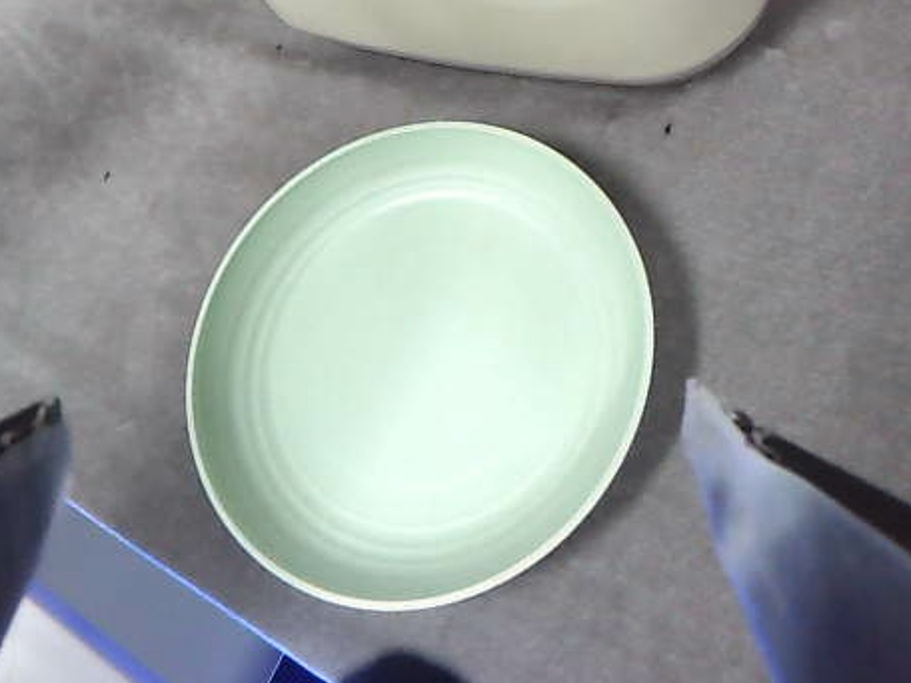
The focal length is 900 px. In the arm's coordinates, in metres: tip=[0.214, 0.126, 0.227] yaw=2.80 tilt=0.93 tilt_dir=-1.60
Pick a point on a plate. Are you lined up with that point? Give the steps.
Plate: pixel (422, 360)
Going straight down, the gripper lands at: (619, 611)
Gap right in the image: about -0.069 m
Gap up in the image: about 0.100 m
Image right, in the arm's axes = (cos(yaw), sin(yaw)) = (cos(2.80), sin(2.80)) = (-0.942, 0.335)
Image up, in the arm's axes = (-sin(yaw), cos(yaw)) = (-0.335, -0.942)
Move = gap right * image right + gap up * image up = -0.069 * (-0.942, 0.335) + 0.100 * (-0.335, -0.942) = (0.031, -0.117) m
Goal = tip + move = (0.214, 0.126) + (0.031, -0.117) = (0.245, 0.009) m
Distance to move = sqrt(0.031^2 + (-0.117)^2) = 0.121 m
Lined up (within 0.02 m)? 0.121 >= 0.02, so no
